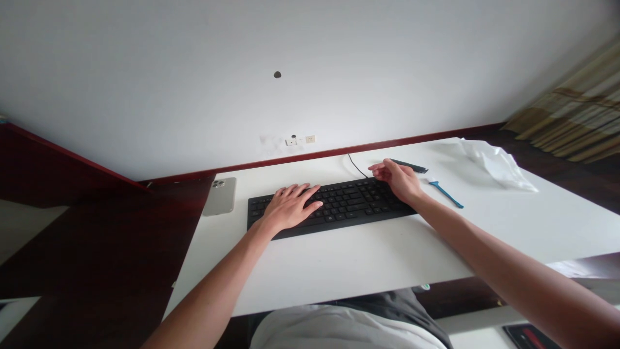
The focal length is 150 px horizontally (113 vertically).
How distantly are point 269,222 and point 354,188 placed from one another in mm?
239

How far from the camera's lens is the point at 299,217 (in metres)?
0.332

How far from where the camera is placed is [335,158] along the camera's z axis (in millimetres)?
524

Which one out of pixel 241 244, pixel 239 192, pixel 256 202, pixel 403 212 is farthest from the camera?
pixel 239 192

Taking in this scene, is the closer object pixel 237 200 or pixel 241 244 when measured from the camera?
pixel 241 244

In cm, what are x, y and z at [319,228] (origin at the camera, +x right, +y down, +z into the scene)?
(2.1, 15.8, 33.7)

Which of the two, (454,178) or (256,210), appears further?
(454,178)

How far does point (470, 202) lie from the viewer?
0.396m

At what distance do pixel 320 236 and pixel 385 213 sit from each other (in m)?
0.163

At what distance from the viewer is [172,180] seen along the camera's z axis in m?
1.631

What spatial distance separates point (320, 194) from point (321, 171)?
12.0cm

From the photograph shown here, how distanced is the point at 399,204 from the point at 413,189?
2.96 inches

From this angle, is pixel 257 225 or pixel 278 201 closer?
pixel 257 225

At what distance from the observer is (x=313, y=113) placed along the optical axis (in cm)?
126.0

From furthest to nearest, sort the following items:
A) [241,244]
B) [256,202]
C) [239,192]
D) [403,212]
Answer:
1. [239,192]
2. [256,202]
3. [403,212]
4. [241,244]

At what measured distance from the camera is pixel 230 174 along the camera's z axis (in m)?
0.516

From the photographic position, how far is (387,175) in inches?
15.75

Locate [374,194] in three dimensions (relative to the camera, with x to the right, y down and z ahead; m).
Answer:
(0.163, 0.067, 0.395)

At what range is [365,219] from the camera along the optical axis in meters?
0.349

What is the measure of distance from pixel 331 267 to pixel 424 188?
1.129 feet

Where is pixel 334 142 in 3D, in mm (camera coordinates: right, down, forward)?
(218, -378, 1366)

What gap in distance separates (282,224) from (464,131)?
5.918 ft

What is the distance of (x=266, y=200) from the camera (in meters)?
0.401
